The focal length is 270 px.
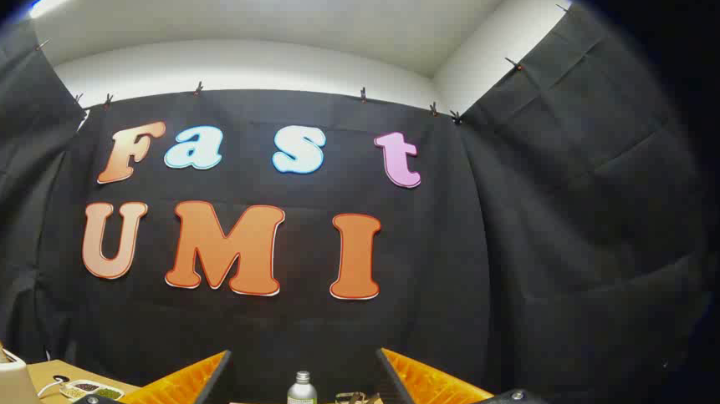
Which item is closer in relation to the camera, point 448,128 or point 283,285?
point 283,285

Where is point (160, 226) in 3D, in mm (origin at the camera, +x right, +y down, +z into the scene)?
(-669, 74, 753)

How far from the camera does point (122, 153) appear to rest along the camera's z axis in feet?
2.772

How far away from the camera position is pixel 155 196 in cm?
79.6

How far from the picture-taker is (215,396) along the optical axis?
0.074m

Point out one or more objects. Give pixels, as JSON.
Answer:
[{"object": "cream toaster", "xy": [4, 391]}]

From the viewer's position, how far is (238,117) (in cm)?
106.0

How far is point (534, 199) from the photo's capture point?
0.836 meters

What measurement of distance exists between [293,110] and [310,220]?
2.014 feet

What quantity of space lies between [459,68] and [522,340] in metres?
2.056

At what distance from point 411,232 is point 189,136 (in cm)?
98.9

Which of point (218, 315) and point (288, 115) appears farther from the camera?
point (288, 115)

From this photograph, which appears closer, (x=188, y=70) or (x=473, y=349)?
(x=473, y=349)

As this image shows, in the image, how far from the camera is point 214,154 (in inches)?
36.79

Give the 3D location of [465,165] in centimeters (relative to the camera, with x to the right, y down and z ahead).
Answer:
(48.2, -20.0, 118.3)

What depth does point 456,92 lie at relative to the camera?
1856mm

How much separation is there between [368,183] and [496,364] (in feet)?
2.985

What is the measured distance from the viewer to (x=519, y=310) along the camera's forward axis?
0.739m
